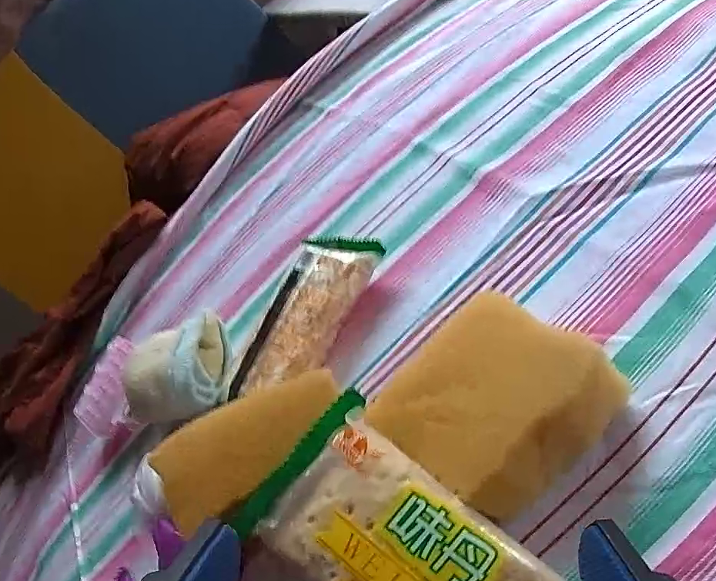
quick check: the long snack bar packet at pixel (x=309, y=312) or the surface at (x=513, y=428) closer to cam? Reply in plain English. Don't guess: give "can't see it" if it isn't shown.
The closer one is the surface at (x=513, y=428).
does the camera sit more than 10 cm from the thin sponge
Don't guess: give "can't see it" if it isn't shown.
Yep
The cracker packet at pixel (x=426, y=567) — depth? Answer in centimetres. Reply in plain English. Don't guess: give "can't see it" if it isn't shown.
11 cm or so.
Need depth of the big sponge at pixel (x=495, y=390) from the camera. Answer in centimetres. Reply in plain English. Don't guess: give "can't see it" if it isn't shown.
It's roughly 13 cm from the lens.
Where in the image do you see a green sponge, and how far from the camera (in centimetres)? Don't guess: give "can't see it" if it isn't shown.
can't see it
